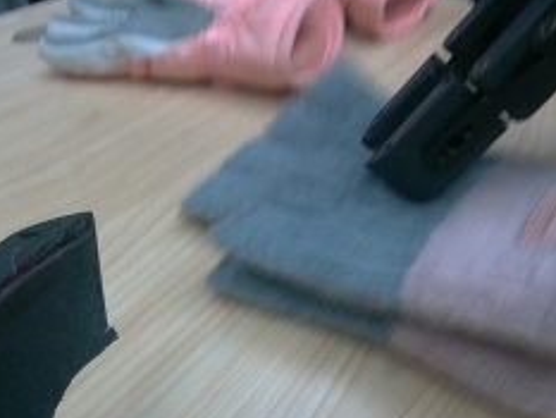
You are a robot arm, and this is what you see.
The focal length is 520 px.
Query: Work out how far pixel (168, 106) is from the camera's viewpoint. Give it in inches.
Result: approx. 12.0 inches
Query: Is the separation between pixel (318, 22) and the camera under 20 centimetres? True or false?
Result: false
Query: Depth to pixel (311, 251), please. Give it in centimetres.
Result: approx. 16.4 centimetres
